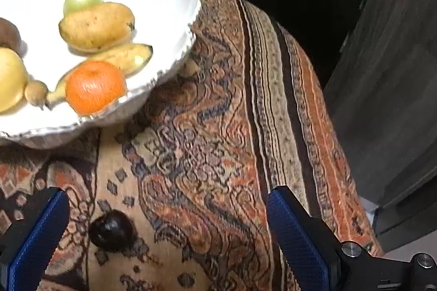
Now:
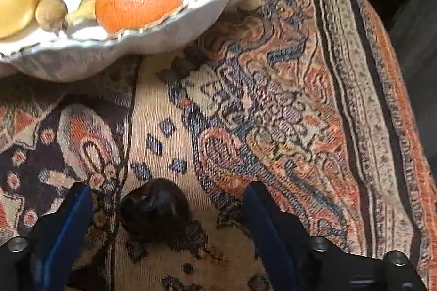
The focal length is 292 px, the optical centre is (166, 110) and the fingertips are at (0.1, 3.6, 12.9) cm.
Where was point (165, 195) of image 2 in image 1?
[116, 220]
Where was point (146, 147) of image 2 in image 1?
[107, 189]
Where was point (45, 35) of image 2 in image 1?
[33, 109]
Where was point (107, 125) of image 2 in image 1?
[80, 175]
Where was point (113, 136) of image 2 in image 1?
[84, 182]
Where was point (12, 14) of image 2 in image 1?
[7, 96]
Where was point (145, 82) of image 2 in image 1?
[105, 144]
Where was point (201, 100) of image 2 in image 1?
[145, 154]
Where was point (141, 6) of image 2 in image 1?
[95, 95]
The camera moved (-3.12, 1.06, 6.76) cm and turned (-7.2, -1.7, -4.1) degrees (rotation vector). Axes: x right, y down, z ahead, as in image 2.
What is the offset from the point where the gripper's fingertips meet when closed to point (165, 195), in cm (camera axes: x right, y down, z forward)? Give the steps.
Match in image 1: (116, 220)
Lens distortion: too large to triangulate
Estimated depth ≈ 11.5 cm
Right of the camera ≈ -0.1 cm
Down from the camera ≈ 3.5 cm
Offset = (right, down, depth) − fingertips = (-0.1, 3.5, 11.5) − (0.1, 3.6, 12.9) = (-0.2, -0.1, -1.4) cm
If I closed now, would that point be between the fingertips? yes
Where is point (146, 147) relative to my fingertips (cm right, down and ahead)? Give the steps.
Match in image 1: (107, 189)
Lens distortion: too large to triangulate
Estimated depth ≈ 14.9 cm
Right of the camera = (x − centre x) × depth / focal length = (146 − 166) × 14.9 / 292 = -1.0 cm
Down from the camera = (y − centre y) × depth / focal length = (147 − 110) × 14.9 / 292 = 1.9 cm
Offset = (right, down, depth) − fingertips = (-1.0, 1.9, 14.9) − (0.1, 3.6, 12.9) = (-1.1, -1.7, 2.0) cm
If I closed now, would that point be between the fingertips? no
